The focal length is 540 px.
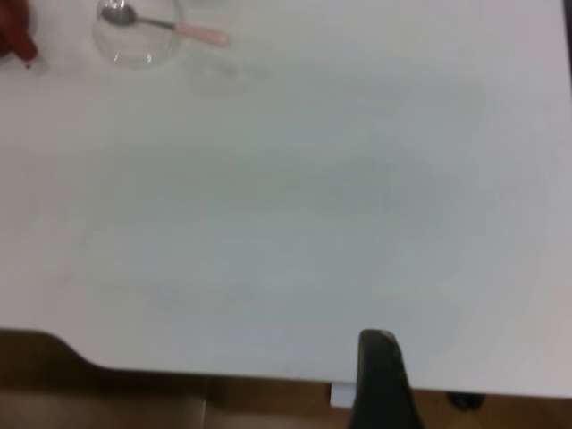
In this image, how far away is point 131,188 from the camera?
0.473m

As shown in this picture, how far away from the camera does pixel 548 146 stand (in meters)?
0.487

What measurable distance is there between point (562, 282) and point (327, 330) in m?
0.198

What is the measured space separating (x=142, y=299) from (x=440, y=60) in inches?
13.59

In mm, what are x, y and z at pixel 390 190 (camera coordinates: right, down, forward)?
(95, -25, 474)

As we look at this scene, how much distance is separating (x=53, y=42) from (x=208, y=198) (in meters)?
0.217

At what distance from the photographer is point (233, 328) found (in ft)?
1.432

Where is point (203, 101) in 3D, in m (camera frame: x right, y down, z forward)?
(-0.071, -0.109, 0.499)

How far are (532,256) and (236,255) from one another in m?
0.247

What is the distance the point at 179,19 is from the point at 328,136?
0.611 feet

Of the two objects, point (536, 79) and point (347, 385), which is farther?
point (536, 79)

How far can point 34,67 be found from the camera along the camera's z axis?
1.666 ft

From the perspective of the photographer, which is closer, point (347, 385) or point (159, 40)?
point (347, 385)

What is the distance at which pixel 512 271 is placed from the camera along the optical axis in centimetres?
45.3

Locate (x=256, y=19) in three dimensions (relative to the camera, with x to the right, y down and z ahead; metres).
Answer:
(-0.024, -0.193, 0.525)

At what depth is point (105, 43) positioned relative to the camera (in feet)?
1.692

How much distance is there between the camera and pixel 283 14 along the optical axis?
1.728ft

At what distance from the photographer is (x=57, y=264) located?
451 mm

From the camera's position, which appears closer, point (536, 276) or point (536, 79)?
point (536, 276)

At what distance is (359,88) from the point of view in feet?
1.652

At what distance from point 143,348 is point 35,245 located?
12.8cm
